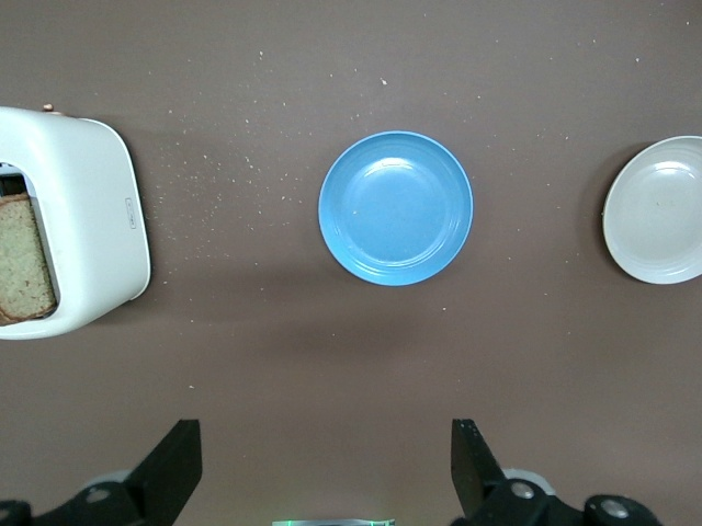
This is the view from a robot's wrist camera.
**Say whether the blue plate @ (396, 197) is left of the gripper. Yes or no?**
no

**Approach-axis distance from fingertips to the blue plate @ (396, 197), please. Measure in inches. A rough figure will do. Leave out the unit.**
16

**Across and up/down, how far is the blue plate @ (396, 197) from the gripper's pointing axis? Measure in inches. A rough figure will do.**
3 to the right, 5 up

